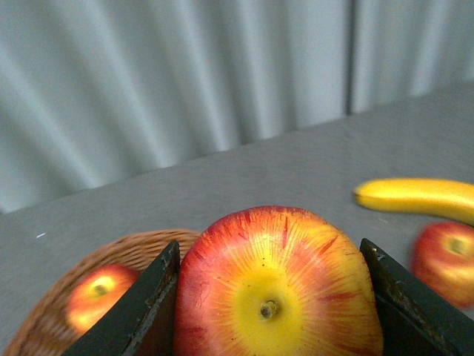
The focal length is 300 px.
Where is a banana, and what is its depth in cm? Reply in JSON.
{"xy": [445, 198], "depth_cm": 32.8}
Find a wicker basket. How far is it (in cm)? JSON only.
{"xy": [45, 334], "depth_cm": 28.2}
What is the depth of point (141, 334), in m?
0.06
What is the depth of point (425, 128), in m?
0.48
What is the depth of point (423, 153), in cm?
43.6
